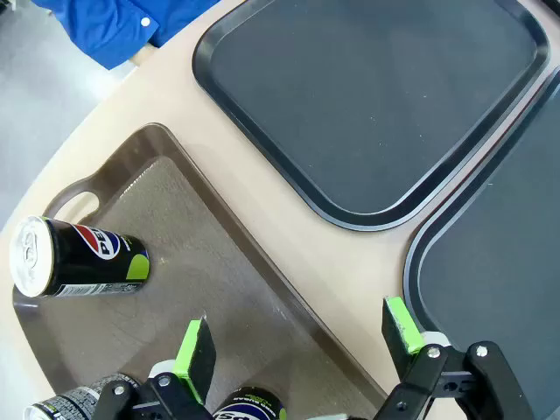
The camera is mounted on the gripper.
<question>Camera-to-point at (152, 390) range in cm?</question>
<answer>About 8.3 cm.</answer>
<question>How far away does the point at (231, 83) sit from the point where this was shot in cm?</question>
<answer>About 27.4 cm.</answer>
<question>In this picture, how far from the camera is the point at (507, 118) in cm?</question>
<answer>About 22.6 cm.</answer>
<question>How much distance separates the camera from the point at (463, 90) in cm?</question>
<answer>About 23.6 cm.</answer>
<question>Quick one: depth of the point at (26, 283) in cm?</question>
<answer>About 14.9 cm.</answer>
